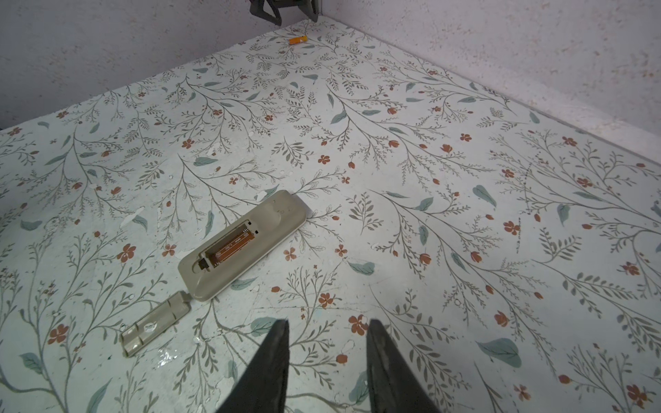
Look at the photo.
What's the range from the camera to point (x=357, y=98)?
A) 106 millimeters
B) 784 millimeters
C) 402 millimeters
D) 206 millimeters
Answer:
C) 402 millimeters
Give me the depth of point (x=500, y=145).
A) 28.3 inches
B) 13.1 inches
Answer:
B) 13.1 inches
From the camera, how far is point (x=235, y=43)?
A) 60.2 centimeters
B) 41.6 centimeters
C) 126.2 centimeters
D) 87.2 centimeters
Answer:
A) 60.2 centimeters
